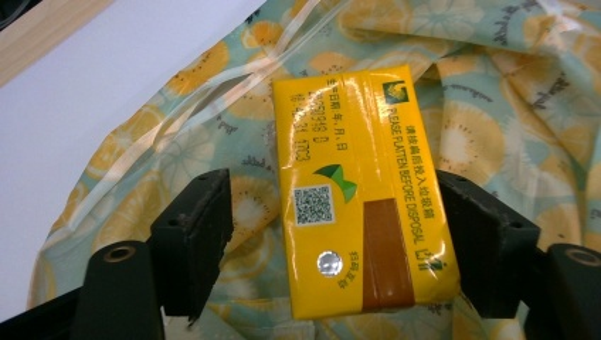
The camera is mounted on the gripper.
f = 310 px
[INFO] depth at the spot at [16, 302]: 183 mm.
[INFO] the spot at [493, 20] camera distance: 151 mm.
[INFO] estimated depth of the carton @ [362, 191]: 79 mm.
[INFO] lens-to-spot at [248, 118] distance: 183 mm.
